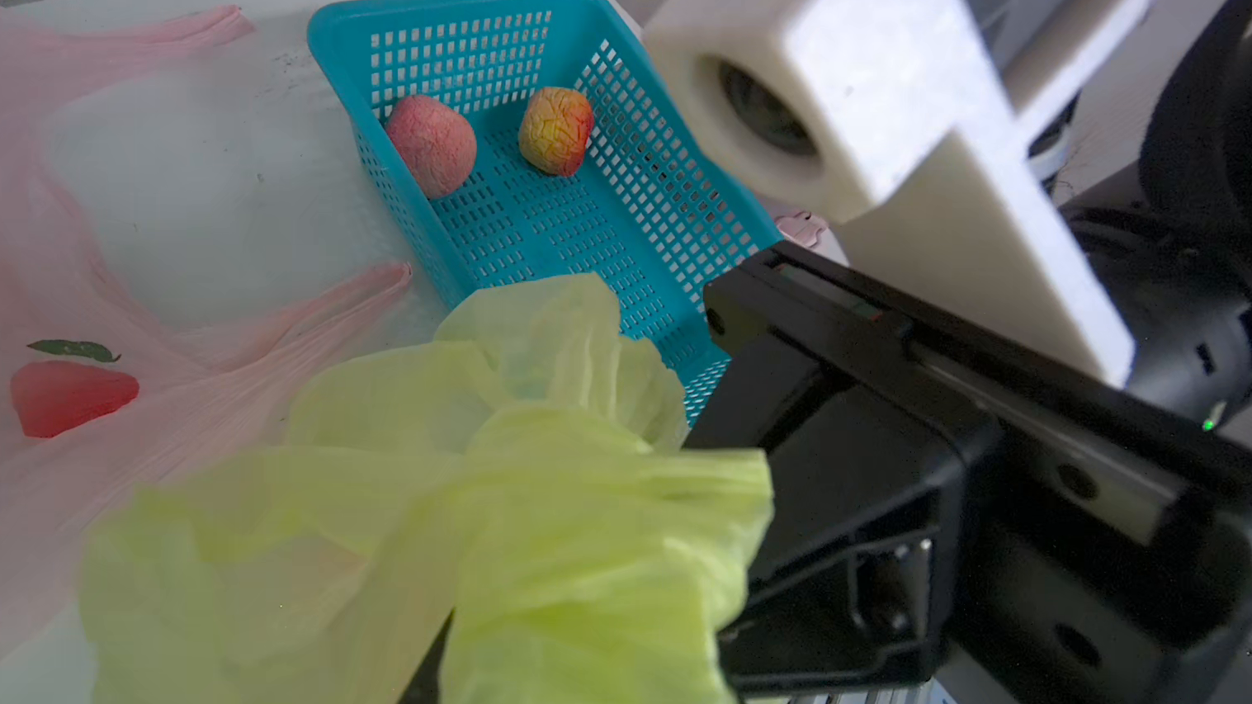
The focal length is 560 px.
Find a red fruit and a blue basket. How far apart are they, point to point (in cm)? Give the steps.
Red fruit: at (63, 394), depth ≈ 30.0 cm
Blue basket: at (651, 219), depth ≈ 51.3 cm
Offset across the image ≈ 36.8 cm
Depth offset = 51.3 − 30.0 = 21.3 cm
Total distance = √(offset across the image² + depth offset²) = √(36.8² + 21.3²) = 42.5 cm
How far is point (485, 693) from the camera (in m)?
0.065
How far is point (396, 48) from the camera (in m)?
0.400
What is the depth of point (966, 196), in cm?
7.5
